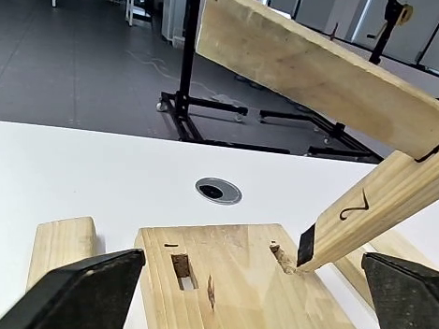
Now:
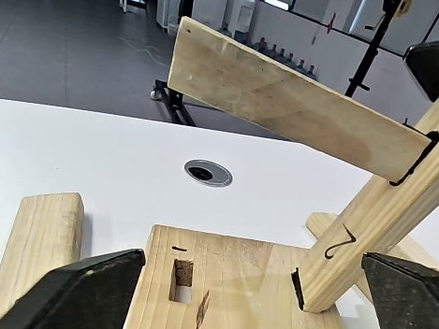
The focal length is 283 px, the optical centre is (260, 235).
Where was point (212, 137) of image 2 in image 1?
[219, 154]
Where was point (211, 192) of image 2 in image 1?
[221, 209]
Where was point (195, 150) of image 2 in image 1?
[204, 167]
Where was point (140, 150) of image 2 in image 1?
[151, 169]
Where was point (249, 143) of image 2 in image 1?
[256, 158]
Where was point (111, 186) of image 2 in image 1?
[124, 207]
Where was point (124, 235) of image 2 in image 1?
hidden
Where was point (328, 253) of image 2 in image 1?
moved
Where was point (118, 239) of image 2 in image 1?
hidden
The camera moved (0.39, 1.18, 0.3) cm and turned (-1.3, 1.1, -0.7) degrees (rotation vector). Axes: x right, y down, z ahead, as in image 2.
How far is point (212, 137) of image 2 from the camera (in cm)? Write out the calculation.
Same point in image 1: (219, 154)
Lens distortion: small
With the camera's turn undone = (219, 154) rotated by (1.3, -1.1, 0.7) degrees = (214, 146)
Shift in y = 146 − 137 = 9 px, too small to triangulate
Depth by eye ≈ 41.9 cm
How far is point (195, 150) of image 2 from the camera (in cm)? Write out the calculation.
Same point in image 1: (204, 167)
Lens distortion: small
With the camera's turn undone = (204, 167) rotated by (1.3, -1.1, 0.7) degrees = (199, 159)
Shift in y = 159 − 150 = 9 px, too small to triangulate
Depth by eye ≈ 37.5 cm
